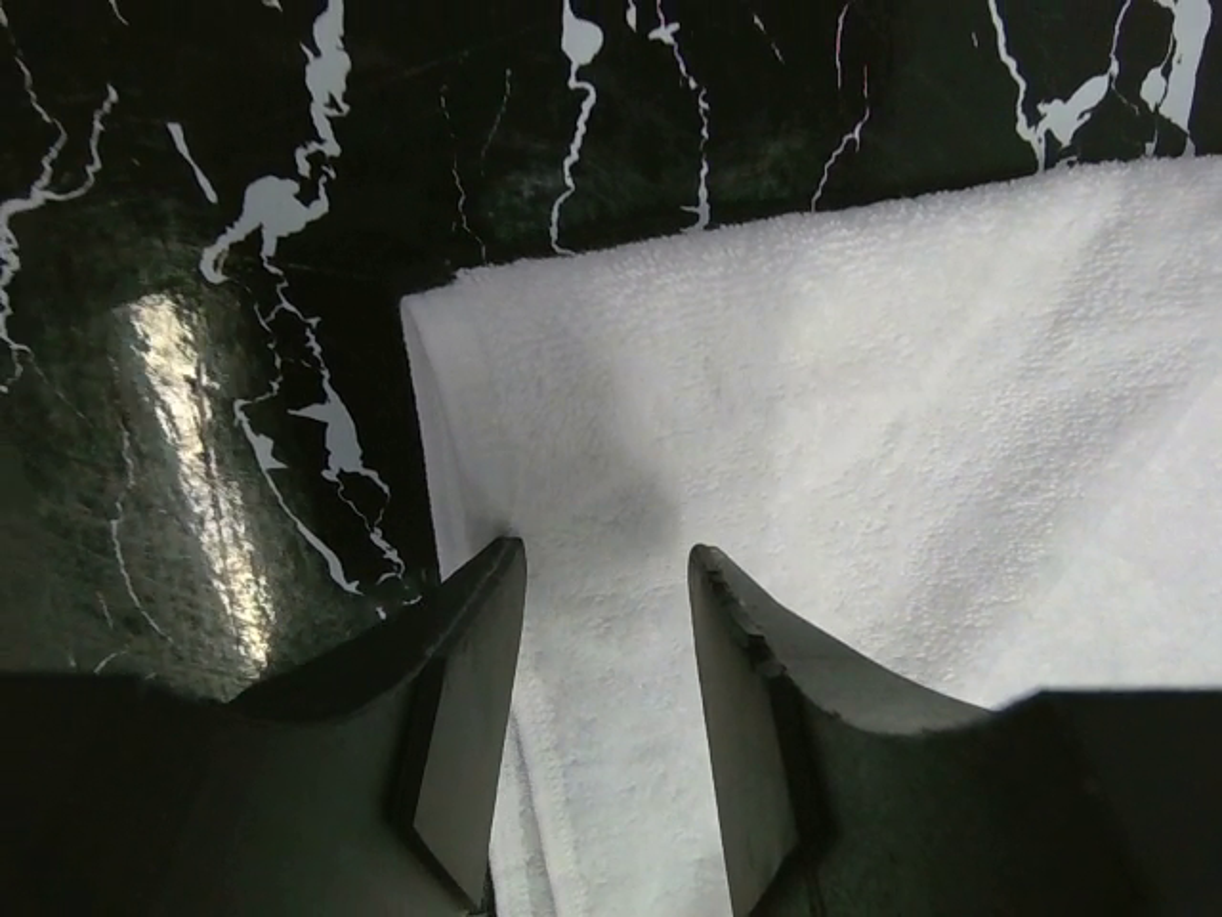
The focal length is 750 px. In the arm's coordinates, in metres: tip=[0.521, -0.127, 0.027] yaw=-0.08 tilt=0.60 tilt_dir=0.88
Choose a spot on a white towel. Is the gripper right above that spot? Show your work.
White towel: at (936, 409)
Spot straight below the gripper: (583, 533)
Gap right in the image ≈ 0.089 m
Gap up in the image ≈ 0.020 m
Image right, in the arm's axes = (cos(yaw), sin(yaw)) = (cos(-0.08), sin(-0.08)) = (0.997, -0.080)
Image up, in the arm's axes = (-sin(yaw), cos(yaw)) = (0.080, 0.997)
Move = gap right × image right + gap up × image up = 0.089 × (0.997, -0.080) + 0.020 × (0.080, 0.997) = (0.090, 0.013) m
Target = tip + move = (0.521, -0.127) + (0.090, 0.013) = (0.611, -0.114) m
Distance to move = √(0.090² + 0.013²) = 0.091 m
Lined up (within 0.02 m)? 0.091 ≥ 0.02, so no
